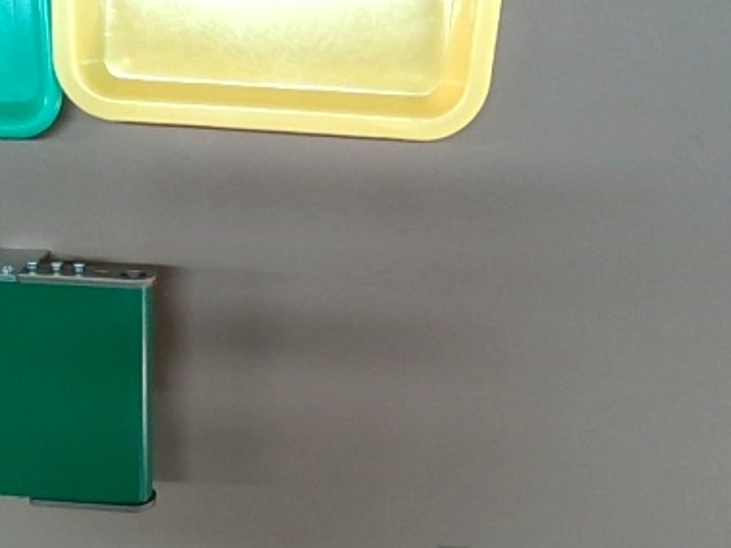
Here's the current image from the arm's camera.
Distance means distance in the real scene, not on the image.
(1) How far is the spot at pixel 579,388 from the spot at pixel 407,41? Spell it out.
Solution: Twenty-seven centimetres
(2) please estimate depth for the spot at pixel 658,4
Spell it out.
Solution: Forty-nine centimetres
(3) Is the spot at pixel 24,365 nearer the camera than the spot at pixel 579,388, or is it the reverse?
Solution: The spot at pixel 24,365
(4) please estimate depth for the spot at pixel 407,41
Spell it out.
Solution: Forty-eight centimetres
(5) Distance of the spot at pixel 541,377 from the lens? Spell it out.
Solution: Fifty-five centimetres
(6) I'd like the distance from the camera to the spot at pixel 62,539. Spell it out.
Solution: Fifty-six centimetres
